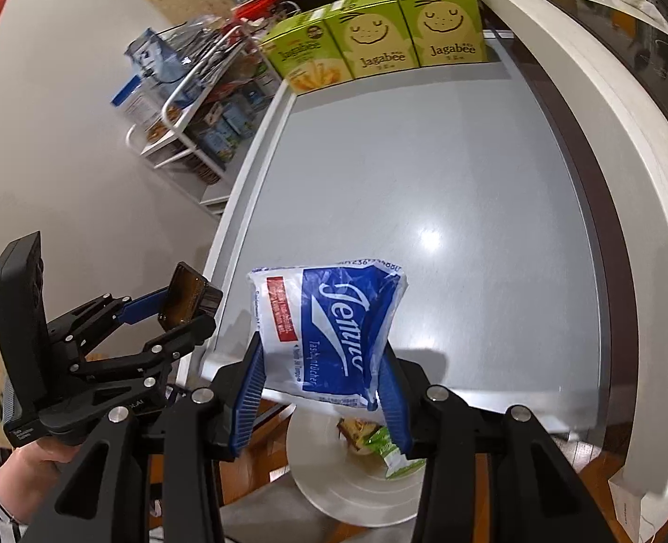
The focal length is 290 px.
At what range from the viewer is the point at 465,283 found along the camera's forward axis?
0.668 ft

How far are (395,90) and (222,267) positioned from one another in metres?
0.31

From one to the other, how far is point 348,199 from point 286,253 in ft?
0.27

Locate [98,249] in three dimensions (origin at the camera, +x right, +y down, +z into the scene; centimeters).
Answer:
(-57.0, -5.3, 53.1)

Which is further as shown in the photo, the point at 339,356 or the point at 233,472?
the point at 233,472

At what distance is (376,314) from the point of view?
4.06 inches

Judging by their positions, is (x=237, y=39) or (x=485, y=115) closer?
(x=485, y=115)

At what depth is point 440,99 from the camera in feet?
0.95

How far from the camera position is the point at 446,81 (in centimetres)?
29.8

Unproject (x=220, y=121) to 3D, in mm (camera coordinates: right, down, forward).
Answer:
(-339, -456, 744)

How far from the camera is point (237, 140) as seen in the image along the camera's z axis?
2.713 feet

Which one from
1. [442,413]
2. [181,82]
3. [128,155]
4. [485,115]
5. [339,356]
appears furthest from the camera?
[128,155]

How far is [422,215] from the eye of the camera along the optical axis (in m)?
0.24

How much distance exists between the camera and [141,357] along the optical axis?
138 millimetres

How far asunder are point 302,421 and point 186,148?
2.073 feet

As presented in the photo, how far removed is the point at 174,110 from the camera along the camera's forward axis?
53.9 centimetres

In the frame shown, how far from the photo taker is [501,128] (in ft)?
0.79

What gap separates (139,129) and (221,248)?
0.57 m

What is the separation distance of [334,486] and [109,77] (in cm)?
105.7

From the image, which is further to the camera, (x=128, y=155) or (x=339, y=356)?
(x=128, y=155)

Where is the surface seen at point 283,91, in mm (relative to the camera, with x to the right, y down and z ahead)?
(-81, -296, 406)

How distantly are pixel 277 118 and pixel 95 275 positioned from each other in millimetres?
568

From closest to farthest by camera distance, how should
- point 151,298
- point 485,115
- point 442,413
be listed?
1. point 442,413
2. point 151,298
3. point 485,115
